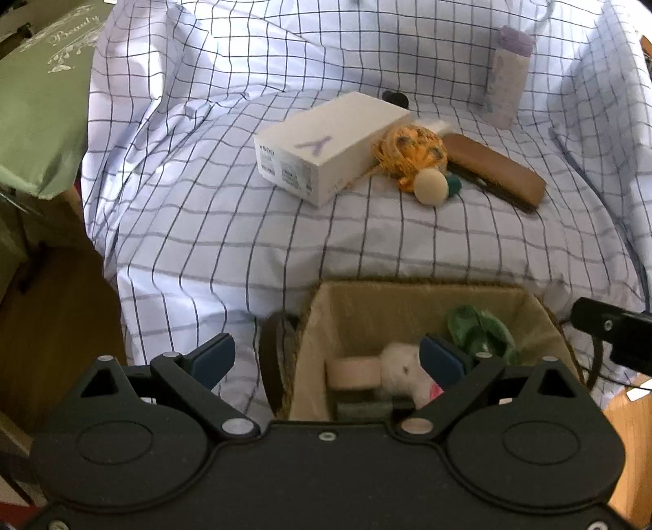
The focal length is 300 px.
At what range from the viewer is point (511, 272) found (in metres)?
0.260

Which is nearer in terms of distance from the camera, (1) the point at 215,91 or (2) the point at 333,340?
(2) the point at 333,340

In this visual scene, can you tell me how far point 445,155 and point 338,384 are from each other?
0.873 feet

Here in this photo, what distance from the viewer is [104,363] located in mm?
74

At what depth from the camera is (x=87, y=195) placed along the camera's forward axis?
299 millimetres

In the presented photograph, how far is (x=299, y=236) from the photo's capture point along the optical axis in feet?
0.919

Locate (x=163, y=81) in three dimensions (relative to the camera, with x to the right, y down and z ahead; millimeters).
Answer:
(-231, -257, 320)

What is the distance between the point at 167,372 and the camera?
0.077 m

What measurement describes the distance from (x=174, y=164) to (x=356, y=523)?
1.350 ft

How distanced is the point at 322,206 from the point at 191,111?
0.280 meters

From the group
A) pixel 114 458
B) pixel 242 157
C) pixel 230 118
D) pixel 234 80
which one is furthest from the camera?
pixel 234 80

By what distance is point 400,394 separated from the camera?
0.242m

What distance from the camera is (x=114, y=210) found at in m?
0.326

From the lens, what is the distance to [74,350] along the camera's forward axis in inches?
30.51

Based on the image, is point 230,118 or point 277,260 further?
point 230,118

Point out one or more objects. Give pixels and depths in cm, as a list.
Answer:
- dark grid (227, 228): 29.2 cm
- white rectangular box (330, 144): 28.2 cm
- orange knitted ball (409, 153): 30.0 cm
- small white plush animal (401, 369): 24.6 cm

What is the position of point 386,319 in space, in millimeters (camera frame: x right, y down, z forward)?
(54, 51, 281)

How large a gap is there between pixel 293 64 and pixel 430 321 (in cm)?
47.2
